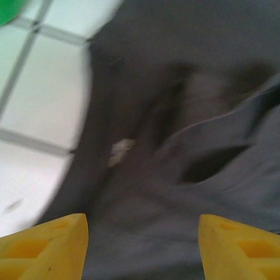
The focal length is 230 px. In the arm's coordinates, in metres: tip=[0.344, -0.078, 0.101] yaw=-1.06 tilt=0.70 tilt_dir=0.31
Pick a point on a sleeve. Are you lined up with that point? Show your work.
Sleeve: at (228, 128)
Spot straight below the gripper: (122, 210)
Offset right in the image ≈ 0.094 m
Offset up in the image ≈ 0.070 m
Image right, in the arm's axes = (cos(yaw), sin(yaw)) = (cos(-1.06), sin(-1.06)) = (0.489, -0.872)
Image up, in the arm's axes = (-sin(yaw), cos(yaw)) = (0.872, 0.489)
Move = offset right × image right + offset up × image up = 0.094 × (0.489, -0.872) + 0.070 × (0.872, 0.489) = (0.107, -0.048) m
Goal = tip + move = (0.344, -0.078) + (0.107, -0.048) = (0.451, -0.126) m
Distance to move = √(0.107² + (-0.048)²) = 0.117 m
Lined up (within 0.02 m)? 0.117 ≥ 0.02, so no
